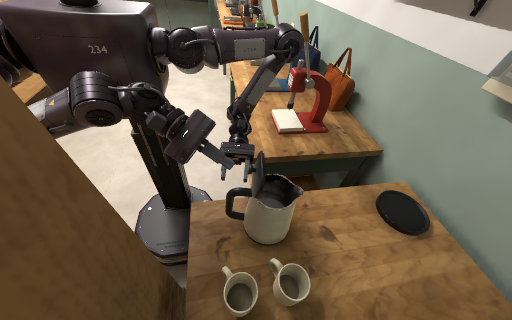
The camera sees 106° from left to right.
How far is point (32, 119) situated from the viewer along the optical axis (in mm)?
191

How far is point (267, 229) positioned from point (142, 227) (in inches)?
41.07

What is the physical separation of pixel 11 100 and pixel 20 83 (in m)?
3.316

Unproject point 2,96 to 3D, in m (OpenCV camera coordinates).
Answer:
(-0.217, -0.054, 0.165)

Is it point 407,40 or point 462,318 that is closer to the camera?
point 462,318

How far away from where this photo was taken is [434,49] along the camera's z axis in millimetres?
754

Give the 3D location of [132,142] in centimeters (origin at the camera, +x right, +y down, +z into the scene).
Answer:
(-134.6, -19.1, 210.6)

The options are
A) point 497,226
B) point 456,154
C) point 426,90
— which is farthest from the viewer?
point 426,90

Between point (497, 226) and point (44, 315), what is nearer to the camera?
point (44, 315)

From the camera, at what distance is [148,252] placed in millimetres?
460

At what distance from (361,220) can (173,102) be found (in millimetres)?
2747

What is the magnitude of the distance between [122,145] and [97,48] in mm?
1928

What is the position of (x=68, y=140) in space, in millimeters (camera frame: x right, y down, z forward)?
(-1979, -206, 2039)

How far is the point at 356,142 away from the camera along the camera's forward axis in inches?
40.62

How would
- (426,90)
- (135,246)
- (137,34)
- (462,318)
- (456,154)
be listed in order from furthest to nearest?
(426,90), (456,154), (462,318), (137,34), (135,246)

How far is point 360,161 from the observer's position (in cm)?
107.1

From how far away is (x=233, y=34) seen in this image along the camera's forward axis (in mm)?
532

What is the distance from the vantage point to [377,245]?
0.649 meters

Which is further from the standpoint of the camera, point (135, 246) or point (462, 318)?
point (462, 318)

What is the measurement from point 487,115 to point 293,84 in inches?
26.01

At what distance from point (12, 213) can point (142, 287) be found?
0.338 meters

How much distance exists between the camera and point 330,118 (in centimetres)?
117.3

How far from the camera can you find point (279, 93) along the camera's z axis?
1335 mm
